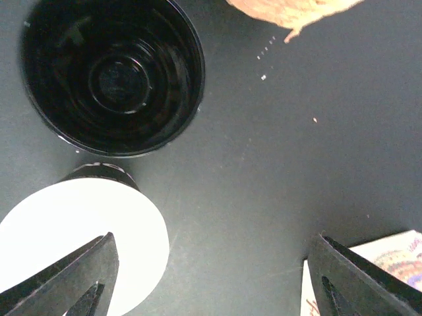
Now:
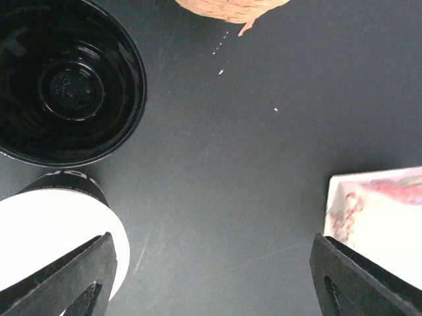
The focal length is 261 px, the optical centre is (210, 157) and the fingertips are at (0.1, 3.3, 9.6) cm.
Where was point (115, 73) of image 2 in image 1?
[165, 69]
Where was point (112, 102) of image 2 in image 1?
[158, 98]
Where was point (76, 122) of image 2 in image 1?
[121, 115]
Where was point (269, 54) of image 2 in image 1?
[313, 63]
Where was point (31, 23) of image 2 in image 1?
[95, 13]
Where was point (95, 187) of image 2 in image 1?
[133, 181]
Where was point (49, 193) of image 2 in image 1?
[91, 181]
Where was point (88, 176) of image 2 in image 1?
[125, 171]
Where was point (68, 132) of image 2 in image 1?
[112, 123]
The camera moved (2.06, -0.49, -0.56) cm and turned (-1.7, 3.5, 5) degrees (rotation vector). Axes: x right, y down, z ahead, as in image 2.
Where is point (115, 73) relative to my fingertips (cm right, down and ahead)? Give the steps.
Same point in image 1: (165, 69)
Lens distortion: small
With the camera's turn undone = (165, 69) rotated by (1.7, -3.5, -5) degrees = (140, 64)
Parallax in x = 140 - 115 = 25 px
Pixels from centre = 140 - 210 = -70 px
Depth = (focal length * move right - pixels from centre * move ahead) / parallax = (261 * 2.06 - (-70) * (-0.56)) / 25 = (537.66 - 39.2) / 25 = 498.46 / 25 = 19.9 cm
Right of the camera = (x - centre x) * depth / focal length = (115 - 210) * 19.9 / 261 = -7.2 cm
Down from the camera = (y - centre y) * depth / focal length = (73 - 157) * 19.9 / 261 = -6.4 cm
From the fingertips = (right, down, depth) - fingertips = (-7.2, -6.4, 19.9) - (0.1, 3.3, 9.6) = (-7.3, -9.7, 10.3) cm
Would the fingertips close on that exact spot? no
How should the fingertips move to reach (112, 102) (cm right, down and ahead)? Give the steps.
Same point in image 1: (158, 98)
Lens distortion: small
With the camera's turn undone = (158, 98) rotated by (1.7, -3.5, -5) degrees = (135, 94)
Parallax in x = 135 - 112 = 23 px
Pixels from centre = 135 - 210 = -75 px
Depth = (focal length * move right - pixels from centre * move ahead) / parallax = (261 * 2.06 - (-75) * (-0.56)) / 23 = (537.66 - 42) / 23 = 495.66 / 23 = 21.6 cm
Right of the camera = (x - centre x) * depth / focal length = (112 - 210) * 21.6 / 261 = -8.1 cm
Down from the camera = (y - centre y) * depth / focal length = (102 - 157) * 21.6 / 261 = -4.6 cm
From the fingertips = (right, down, depth) - fingertips = (-8.1, -4.6, 21.6) - (0.1, 3.3, 9.6) = (-8.2, -7.9, 12.0) cm
Would the fingertips close on that exact spot? no
